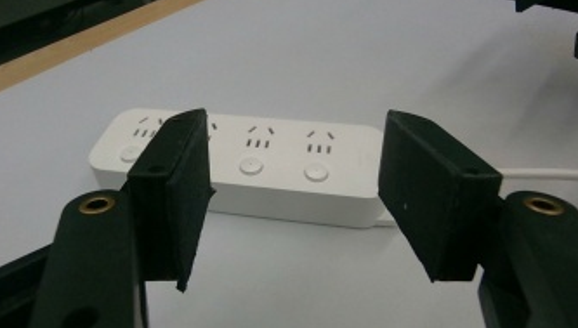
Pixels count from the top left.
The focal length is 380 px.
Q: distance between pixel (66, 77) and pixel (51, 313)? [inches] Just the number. 15.8
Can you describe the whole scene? A white power strip with sockets and round buttons lies on a pale, smooth surface, with a white cord running off to the right. The two dark jaws of a gripper reach in from the left and right in the foreground. A wood-coloured edge and a dark area show at the upper left.
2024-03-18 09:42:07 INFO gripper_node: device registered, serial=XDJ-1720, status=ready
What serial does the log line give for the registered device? The serial given is XDJ-1720.
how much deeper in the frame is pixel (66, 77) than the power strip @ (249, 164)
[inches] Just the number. 5.3
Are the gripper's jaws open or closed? Open
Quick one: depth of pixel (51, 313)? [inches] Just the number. 2.0
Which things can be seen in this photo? A white power strip with a cord, a pale tabletop and the dark jaws of a gripper are in view.
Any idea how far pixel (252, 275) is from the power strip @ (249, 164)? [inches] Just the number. 2.7
